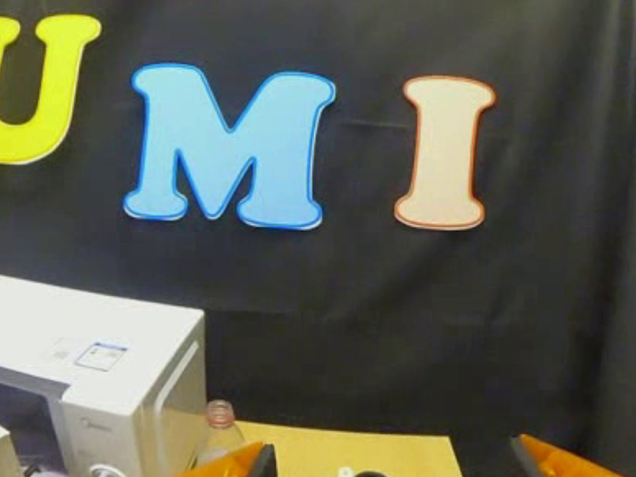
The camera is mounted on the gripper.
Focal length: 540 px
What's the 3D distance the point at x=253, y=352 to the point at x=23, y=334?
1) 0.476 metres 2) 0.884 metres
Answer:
1)
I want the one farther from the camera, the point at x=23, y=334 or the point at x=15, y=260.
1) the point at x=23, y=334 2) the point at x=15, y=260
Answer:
2)
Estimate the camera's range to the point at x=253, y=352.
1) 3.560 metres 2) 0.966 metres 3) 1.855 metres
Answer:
2)
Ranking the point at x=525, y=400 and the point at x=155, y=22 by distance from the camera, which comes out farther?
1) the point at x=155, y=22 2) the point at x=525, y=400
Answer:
2)
